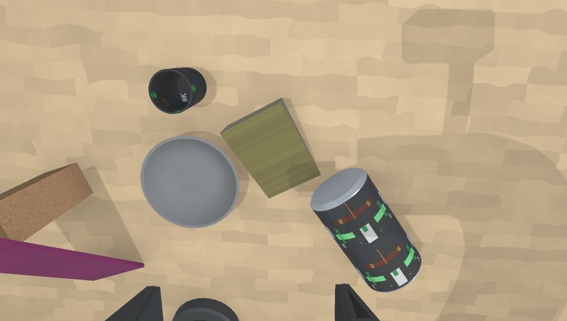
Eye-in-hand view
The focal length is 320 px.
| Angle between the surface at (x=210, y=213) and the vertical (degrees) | 36 |
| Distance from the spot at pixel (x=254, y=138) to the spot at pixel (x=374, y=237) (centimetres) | 15.0 |
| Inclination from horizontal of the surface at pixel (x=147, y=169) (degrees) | 63 |
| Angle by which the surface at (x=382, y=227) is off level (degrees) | 32 |
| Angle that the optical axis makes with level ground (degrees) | 71 |
